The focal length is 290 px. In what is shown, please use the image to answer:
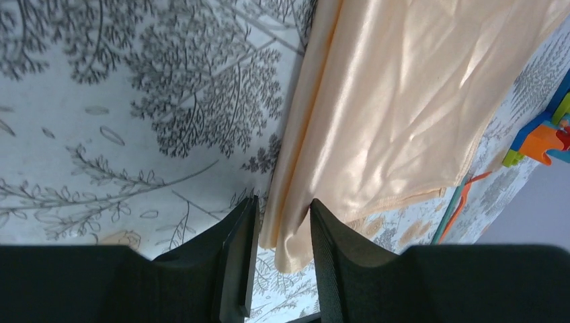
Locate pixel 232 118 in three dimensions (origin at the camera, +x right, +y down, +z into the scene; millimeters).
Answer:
(-22, -19, 117)

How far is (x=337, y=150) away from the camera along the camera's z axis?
0.16 metres

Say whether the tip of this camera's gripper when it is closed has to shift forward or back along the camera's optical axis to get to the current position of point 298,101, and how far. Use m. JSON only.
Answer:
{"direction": "back", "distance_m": 0.019}

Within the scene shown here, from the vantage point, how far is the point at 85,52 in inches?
3.09

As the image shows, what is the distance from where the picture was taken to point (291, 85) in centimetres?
12.5

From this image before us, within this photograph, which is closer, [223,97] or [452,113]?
[223,97]

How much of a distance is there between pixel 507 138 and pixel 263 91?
1.267 feet

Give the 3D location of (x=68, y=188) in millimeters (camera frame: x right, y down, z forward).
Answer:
(-73, 8, 95)

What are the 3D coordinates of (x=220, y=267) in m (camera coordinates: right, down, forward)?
(-0.016, 0.025, 0.070)

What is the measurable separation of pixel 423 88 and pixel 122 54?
164 mm

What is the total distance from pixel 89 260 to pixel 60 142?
0.07 meters

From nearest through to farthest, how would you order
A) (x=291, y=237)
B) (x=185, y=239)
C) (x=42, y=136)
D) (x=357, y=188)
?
(x=42, y=136), (x=185, y=239), (x=291, y=237), (x=357, y=188)

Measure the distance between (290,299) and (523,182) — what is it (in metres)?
0.66

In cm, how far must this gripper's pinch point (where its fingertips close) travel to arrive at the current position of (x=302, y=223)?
2.4

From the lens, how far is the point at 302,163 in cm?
14.5

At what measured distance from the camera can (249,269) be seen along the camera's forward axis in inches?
4.47

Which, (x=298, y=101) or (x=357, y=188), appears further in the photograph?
(x=357, y=188)

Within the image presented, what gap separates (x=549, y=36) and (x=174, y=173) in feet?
1.13

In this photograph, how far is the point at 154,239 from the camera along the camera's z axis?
0.418 feet

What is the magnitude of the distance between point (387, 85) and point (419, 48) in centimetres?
2.7

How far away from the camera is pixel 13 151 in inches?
3.20

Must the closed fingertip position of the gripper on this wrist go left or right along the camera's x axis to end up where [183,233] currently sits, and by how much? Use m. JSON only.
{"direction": "left", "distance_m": 0.046}

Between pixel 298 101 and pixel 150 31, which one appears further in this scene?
pixel 298 101

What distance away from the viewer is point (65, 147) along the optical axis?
0.09 m

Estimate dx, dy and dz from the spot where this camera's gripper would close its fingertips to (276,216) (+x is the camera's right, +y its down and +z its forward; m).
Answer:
(-0.003, 0.010, 0.011)

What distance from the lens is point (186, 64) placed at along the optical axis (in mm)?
96

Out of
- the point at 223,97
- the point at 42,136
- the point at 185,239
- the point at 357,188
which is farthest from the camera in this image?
the point at 357,188
